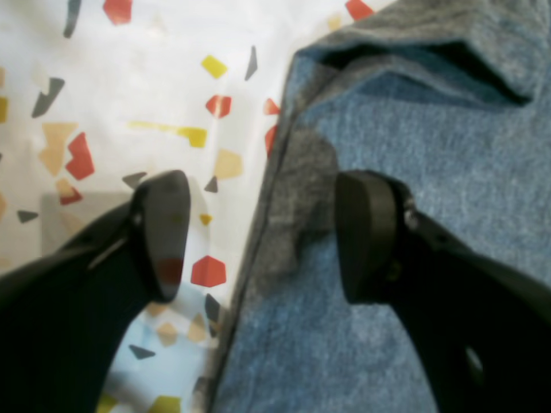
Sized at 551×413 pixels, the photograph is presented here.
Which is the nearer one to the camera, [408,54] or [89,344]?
[89,344]

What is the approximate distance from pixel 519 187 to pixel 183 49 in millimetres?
142

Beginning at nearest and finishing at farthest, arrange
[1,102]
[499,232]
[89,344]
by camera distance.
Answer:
[89,344] → [1,102] → [499,232]

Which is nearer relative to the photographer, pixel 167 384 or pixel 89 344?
pixel 89 344

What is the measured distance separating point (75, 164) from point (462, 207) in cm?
14.3

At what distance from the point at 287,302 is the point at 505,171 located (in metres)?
0.103

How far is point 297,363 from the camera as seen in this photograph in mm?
118

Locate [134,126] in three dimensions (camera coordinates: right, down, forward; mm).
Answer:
(-50, -28, 109)

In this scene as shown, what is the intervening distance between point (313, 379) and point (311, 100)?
0.345ft

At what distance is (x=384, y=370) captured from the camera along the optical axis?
12.3 cm

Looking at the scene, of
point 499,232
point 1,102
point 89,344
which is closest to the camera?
point 89,344

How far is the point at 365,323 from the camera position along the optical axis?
0.401 ft

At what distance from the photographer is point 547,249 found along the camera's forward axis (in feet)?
0.430

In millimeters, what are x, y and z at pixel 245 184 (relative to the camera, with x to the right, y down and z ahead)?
(-11, -8, 115)

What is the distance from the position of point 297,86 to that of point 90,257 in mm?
88

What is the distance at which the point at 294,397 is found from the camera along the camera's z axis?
119 millimetres

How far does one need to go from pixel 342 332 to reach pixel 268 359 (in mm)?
30

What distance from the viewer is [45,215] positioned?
0.105 metres

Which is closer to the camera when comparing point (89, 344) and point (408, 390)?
point (89, 344)

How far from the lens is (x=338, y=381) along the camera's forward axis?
12.0cm

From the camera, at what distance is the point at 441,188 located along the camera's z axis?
0.380 ft

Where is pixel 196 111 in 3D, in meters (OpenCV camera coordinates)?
(-0.029, -0.034, 0.112)

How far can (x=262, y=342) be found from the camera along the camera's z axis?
0.380 feet
